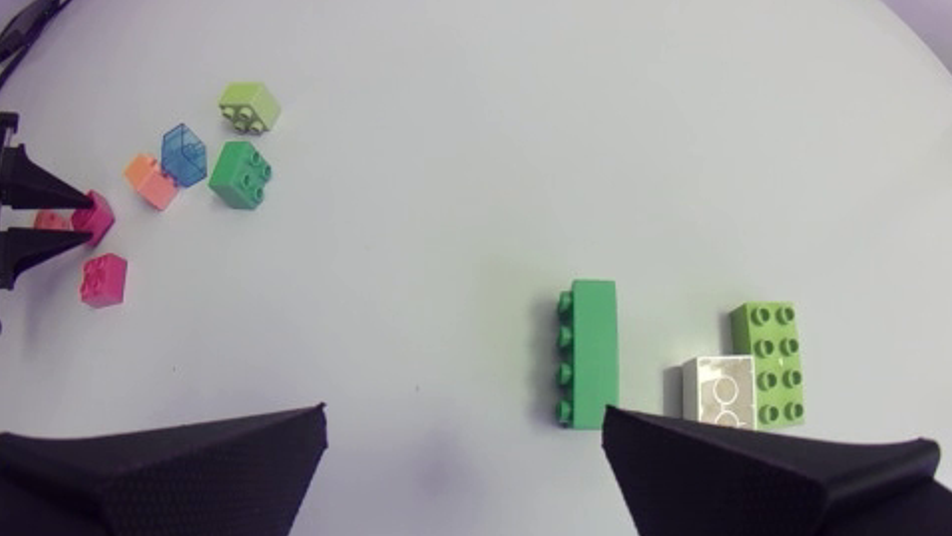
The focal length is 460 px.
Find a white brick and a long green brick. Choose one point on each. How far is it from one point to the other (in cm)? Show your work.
White brick: at (719, 391), depth ≈ 18.0 cm
Long green brick: at (594, 349), depth ≈ 18.0 cm
Gap in the image plane ≈ 6.5 cm
Depth gap = 18.0 - 18.0 = 0.0 cm
Total distance = √(gap in the image plane² + depth gap²) = √(6.5² + 0.0²) = 6.5 cm
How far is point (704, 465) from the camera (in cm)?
7.1
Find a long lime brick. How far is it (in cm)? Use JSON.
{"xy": [773, 359], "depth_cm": 18.2}
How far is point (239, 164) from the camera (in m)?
0.227
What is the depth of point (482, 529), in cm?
19.2
